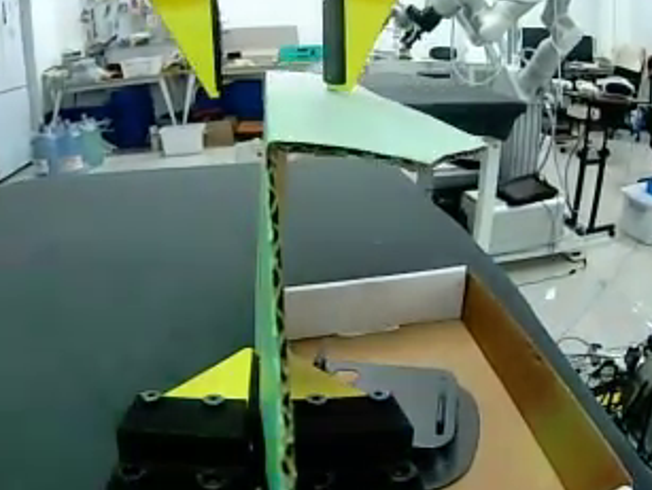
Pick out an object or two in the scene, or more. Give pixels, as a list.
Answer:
- lid (268, 289)

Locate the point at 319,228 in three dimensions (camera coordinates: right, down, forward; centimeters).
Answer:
(-0.6, -1.7, 46.2)

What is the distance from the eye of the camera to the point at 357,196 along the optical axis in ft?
1.780

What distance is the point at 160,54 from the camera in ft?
13.345

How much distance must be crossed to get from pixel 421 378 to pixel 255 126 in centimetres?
422.9

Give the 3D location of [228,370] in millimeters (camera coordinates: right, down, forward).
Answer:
(-24, 33, 110)

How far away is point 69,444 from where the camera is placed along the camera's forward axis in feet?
0.649

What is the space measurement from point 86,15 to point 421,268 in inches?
201.10

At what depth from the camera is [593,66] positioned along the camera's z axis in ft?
15.061

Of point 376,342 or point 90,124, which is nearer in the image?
point 376,342

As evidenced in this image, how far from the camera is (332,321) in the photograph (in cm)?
29.4

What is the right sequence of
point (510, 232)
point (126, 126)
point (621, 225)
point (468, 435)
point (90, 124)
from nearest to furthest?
point (468, 435)
point (510, 232)
point (621, 225)
point (90, 124)
point (126, 126)

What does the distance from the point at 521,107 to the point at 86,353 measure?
1.480 meters

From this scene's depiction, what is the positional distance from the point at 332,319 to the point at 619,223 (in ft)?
8.131

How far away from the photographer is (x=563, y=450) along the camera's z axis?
0.606 feet

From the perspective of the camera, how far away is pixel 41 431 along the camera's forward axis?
0.201 metres

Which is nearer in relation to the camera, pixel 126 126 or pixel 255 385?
pixel 255 385

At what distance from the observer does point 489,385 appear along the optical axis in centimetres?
24.4
